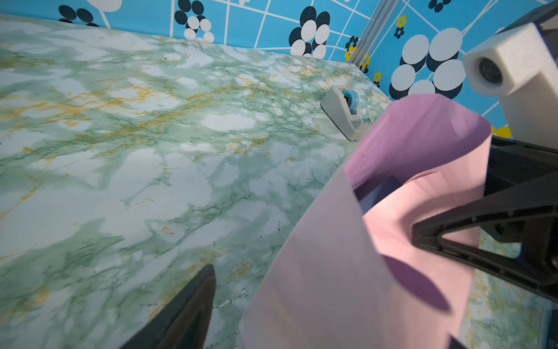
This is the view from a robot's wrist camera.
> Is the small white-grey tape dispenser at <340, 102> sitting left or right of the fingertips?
Right
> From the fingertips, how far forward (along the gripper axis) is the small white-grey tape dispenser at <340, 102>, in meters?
0.352 m
